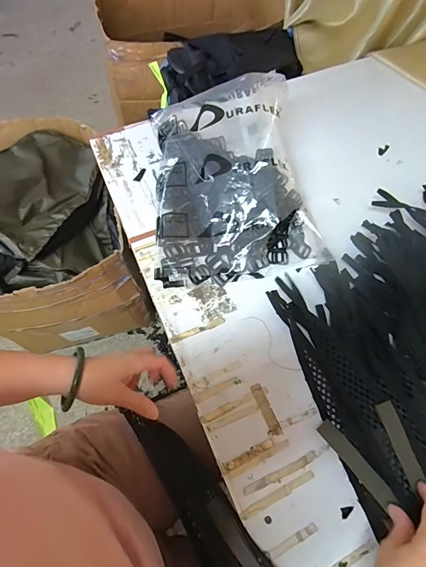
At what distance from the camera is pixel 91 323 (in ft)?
3.354

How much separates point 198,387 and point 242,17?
1.517 meters

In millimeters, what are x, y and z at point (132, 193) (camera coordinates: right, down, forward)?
(-146, -165, 597)

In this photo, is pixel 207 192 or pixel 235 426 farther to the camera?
pixel 207 192

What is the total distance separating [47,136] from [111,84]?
35.8cm

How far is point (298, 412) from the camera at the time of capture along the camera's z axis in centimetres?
43.9

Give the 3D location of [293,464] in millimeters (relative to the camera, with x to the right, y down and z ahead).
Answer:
(101, 227, 410)

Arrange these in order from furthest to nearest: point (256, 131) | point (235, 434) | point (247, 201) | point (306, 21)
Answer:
point (306, 21) > point (256, 131) > point (247, 201) > point (235, 434)

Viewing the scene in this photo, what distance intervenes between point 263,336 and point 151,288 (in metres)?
0.187

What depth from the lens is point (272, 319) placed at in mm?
497

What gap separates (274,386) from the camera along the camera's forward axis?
456 millimetres

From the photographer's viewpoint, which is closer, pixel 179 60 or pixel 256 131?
pixel 256 131

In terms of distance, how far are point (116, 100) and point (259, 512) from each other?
1365mm

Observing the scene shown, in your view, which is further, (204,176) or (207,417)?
(204,176)

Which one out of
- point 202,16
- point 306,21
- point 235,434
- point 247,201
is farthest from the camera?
point 202,16

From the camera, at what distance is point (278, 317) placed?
1.632 ft

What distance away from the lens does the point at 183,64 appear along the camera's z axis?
906 mm

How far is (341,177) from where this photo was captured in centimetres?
61.9

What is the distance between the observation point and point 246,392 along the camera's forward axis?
45.2 cm

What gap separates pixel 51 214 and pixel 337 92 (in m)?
0.748

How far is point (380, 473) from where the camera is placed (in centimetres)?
37.7

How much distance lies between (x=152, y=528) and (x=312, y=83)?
87.4 centimetres

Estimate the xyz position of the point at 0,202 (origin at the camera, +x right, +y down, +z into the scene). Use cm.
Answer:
(-50.4, -19.2, 77.6)
